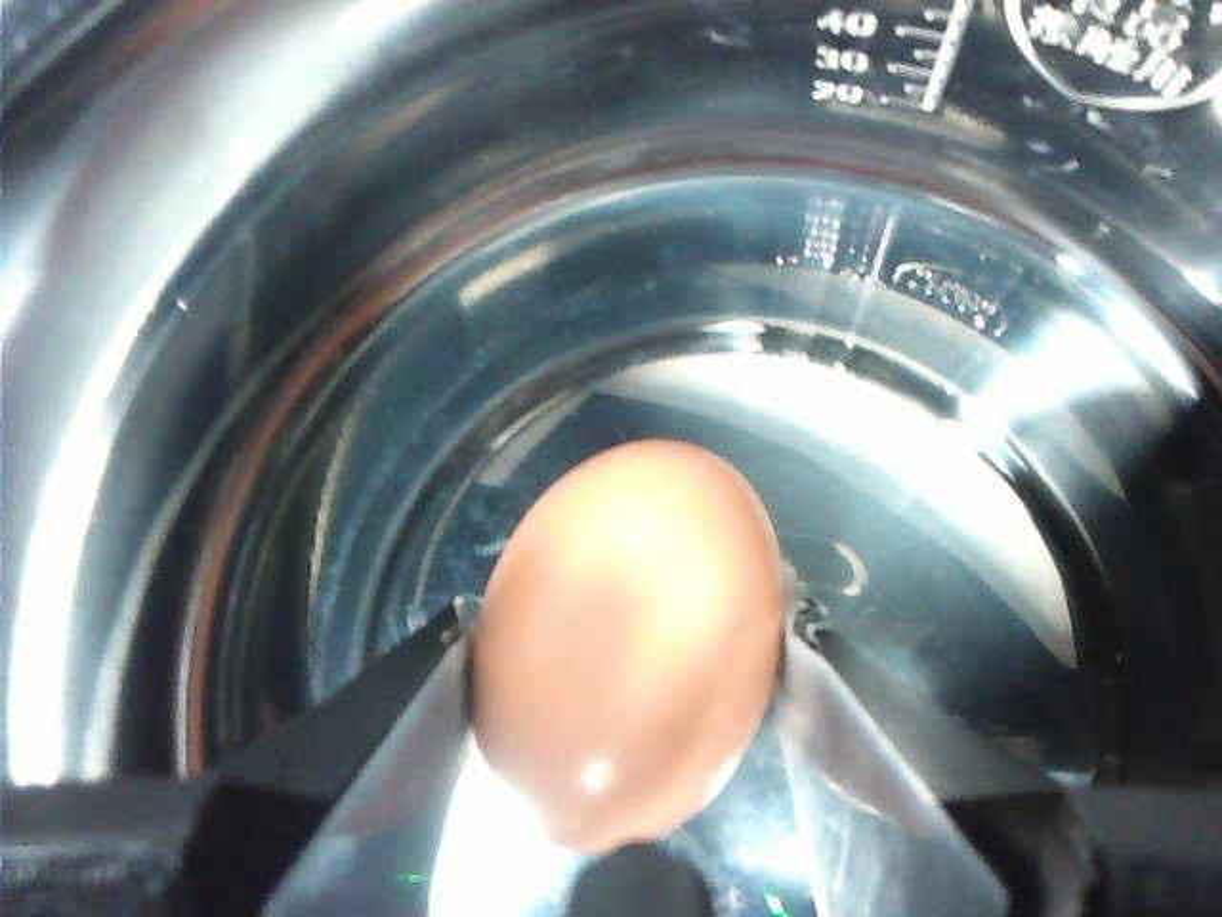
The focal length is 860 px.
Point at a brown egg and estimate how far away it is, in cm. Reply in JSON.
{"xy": [625, 654], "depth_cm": 10.8}
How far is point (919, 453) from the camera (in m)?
0.177
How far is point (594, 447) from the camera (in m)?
0.184
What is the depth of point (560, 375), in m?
0.180
